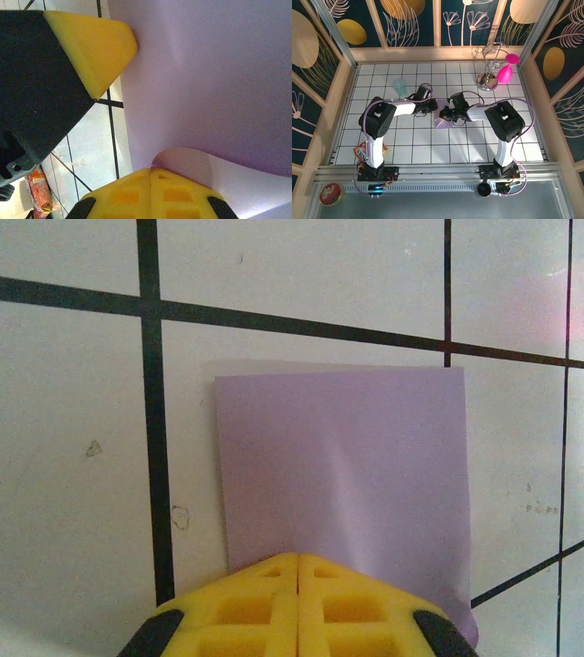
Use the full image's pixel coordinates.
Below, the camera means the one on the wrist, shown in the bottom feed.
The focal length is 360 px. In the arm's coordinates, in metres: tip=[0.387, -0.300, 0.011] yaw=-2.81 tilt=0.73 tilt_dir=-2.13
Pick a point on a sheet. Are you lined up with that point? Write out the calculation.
Sheet: at (347, 467)
Spot straight below the gripper: (290, 568)
Offset right in the image ≈ 0.019 m
Offset up in the image ≈ 0.026 m
Image right, in the arm's axes = (cos(yaw), sin(yaw)) = (cos(-2.81), sin(-2.81)) = (-0.946, -0.326)
Image up, in the arm's axes = (-sin(yaw), cos(yaw)) = (0.326, -0.946)
Move = offset right · image right + offset up · image up = 0.019 · (-0.946, -0.326) + 0.026 · (0.326, -0.946) = (-0.009, -0.031) m
New position = tip + move = (0.387, -0.300) + (-0.009, -0.031) = (0.378, -0.331) m
Distance to move = √((-0.009)² + (-0.031)²) = 0.032 m
Lined up (within 0.02 m)? 0.032 ≥ 0.02, so no
